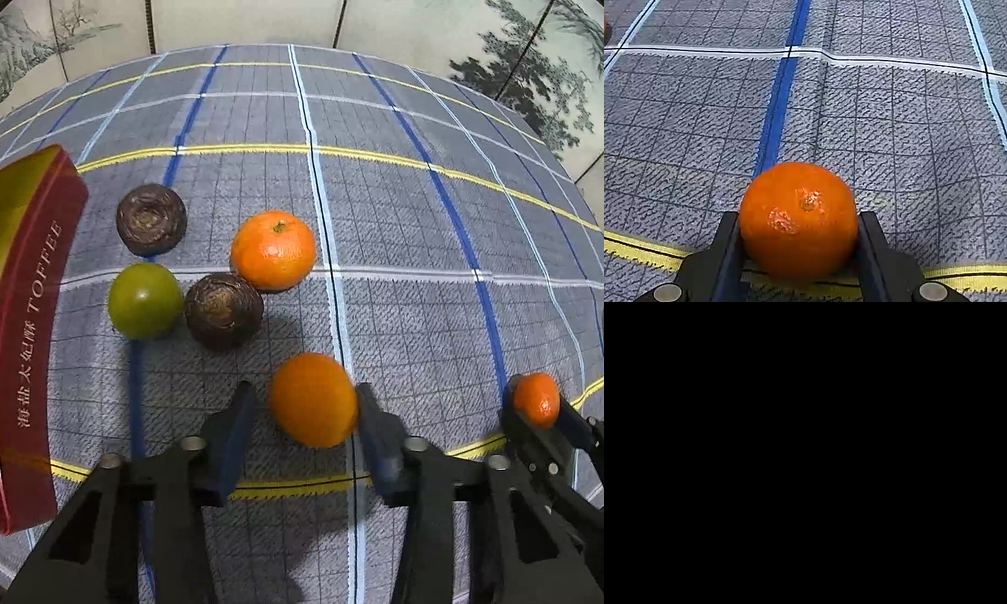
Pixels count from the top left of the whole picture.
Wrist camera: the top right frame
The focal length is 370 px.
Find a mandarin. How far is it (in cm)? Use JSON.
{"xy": [798, 220], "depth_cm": 10.1}
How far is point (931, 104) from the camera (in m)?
0.16
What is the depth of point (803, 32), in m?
0.20
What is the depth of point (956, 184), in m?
0.14
